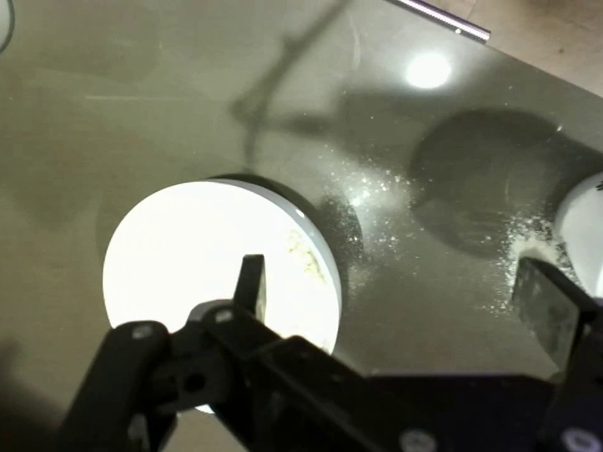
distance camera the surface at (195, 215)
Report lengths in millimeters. 300 millimeters.
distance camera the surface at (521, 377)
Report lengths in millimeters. 95 millimeters.
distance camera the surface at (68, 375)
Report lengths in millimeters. 439 millimeters.
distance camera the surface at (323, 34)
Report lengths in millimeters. 307 millimeters.
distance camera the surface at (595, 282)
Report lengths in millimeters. 203 millimeters.
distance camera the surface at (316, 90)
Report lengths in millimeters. 318 millimeters.
